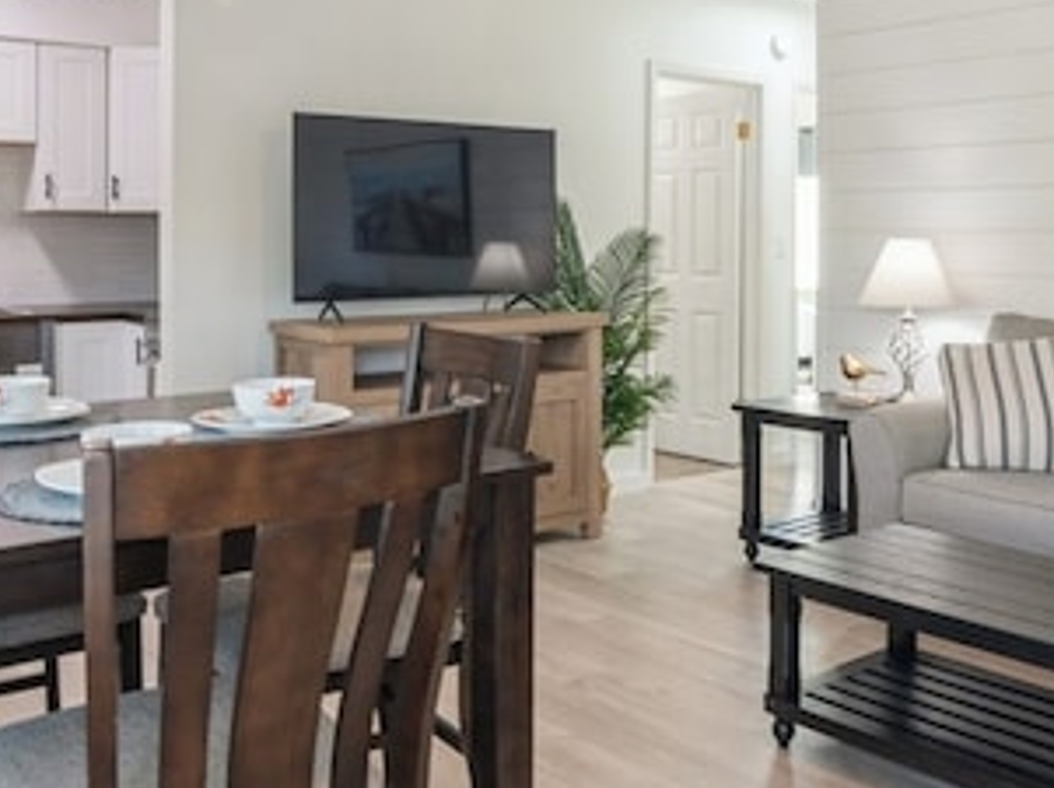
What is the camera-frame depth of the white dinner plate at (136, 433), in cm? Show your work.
Edge pixels: (80, 437), (192, 428)
Real size across the line of sight ≈ 19.2 cm
Size in pixels = √((192 - 80)² + (437 - 428)²) = 112 px
Focal length ≈ 1240 px
Depth = focal length × real size / size in pixels = 1240 × 19.2 / 112 = 212.6 cm
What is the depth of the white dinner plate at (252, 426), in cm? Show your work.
Edge pixels: (190, 423), (354, 415)
Real size across the line of sight ≈ 29.2 cm
Size in pixels = √((354 - 190)² + (423 - 415)²) = 164 px
Depth = focal length × real size / size in pixels = 1240 × 29.2 / 164 = 220.8 cm
